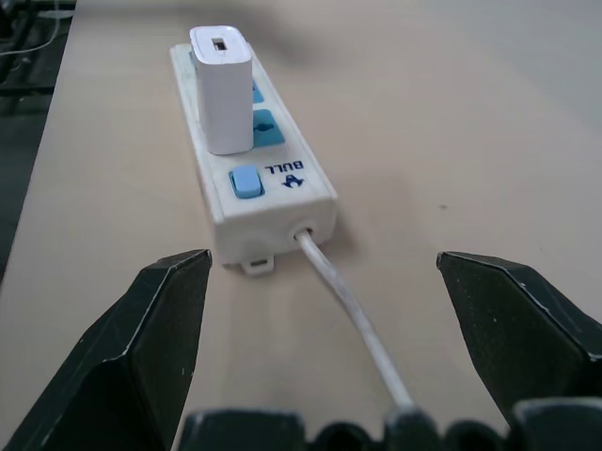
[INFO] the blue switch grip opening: 12 millimeters
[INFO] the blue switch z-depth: 165 millimeters
